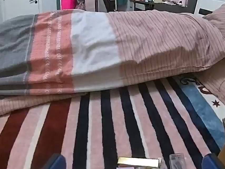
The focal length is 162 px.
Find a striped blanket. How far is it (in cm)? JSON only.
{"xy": [71, 153], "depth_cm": 35.8}
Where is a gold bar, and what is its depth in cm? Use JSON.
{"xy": [138, 161], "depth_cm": 32.8}
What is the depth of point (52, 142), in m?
0.375
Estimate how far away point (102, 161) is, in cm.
34.9
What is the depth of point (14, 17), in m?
0.466
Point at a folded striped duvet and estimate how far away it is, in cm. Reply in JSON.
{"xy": [87, 47], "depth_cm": 50.7}
